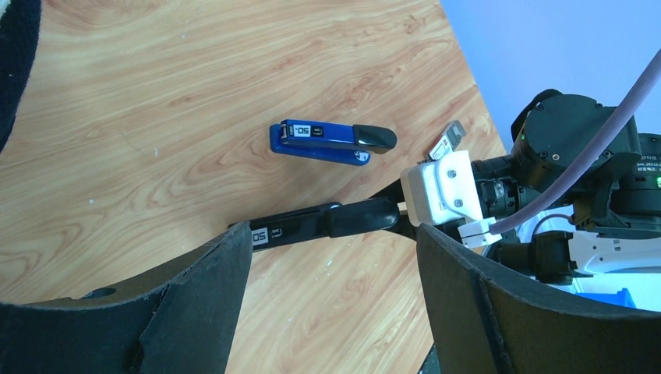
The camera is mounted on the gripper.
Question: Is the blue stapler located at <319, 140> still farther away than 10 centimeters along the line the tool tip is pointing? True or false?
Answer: true

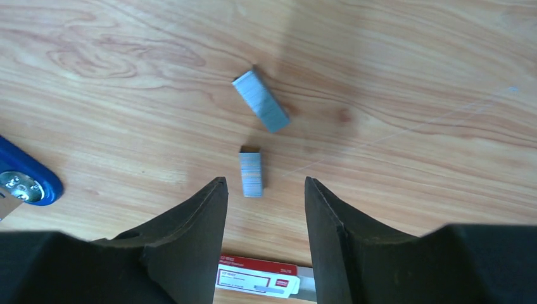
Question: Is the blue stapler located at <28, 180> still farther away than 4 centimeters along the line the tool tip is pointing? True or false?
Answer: false

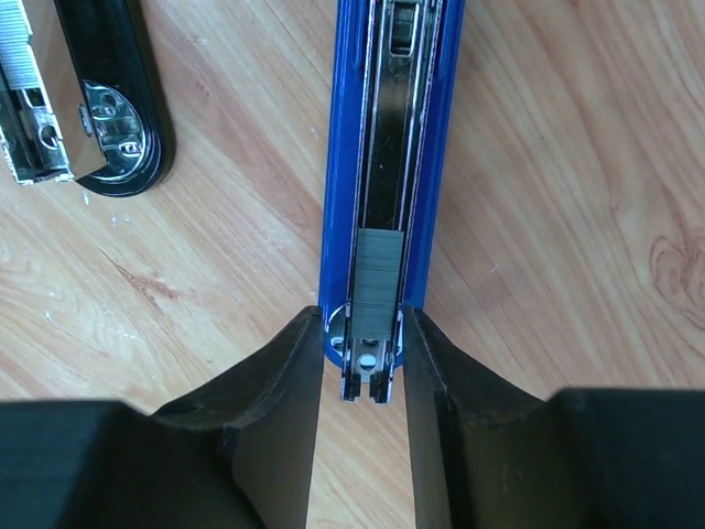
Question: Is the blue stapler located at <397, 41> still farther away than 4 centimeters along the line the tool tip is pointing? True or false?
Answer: false

